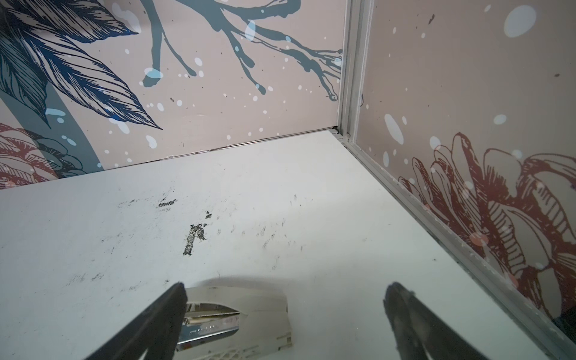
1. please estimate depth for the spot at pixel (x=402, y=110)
approx. 34.6 cm
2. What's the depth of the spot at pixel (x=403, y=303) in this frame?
approx. 8.1 cm
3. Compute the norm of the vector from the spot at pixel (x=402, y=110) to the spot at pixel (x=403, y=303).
approx. 34.2 cm
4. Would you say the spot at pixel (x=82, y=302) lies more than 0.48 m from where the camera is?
no
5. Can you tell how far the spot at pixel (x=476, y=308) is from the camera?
approx. 18.1 cm
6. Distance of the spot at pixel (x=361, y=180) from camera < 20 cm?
no
